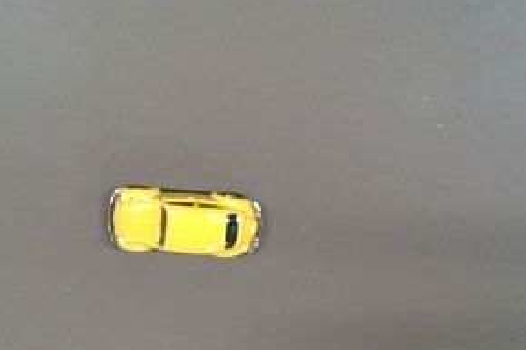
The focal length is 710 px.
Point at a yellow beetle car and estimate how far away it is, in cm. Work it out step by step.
Pixel: (148, 217)
Opposite edges: (109, 216), (262, 228)
Size in the image = sqrt((262 - 109)^2 + (228 - 216)^2) = 153 px
Real size ≈ 11.2 cm
Depth = focal length * real size / size in the image = 710 * 11.2 / 153 = 52.0 cm
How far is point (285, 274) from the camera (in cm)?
54.8
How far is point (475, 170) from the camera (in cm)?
53.6
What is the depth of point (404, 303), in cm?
55.7
